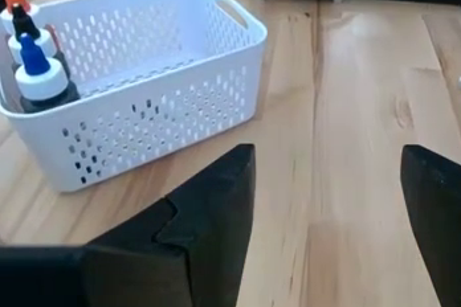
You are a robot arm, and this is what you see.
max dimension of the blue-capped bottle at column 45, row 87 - 4.7 centimetres
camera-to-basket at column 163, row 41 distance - 43.7 centimetres
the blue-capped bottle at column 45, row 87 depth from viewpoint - 26.3 centimetres
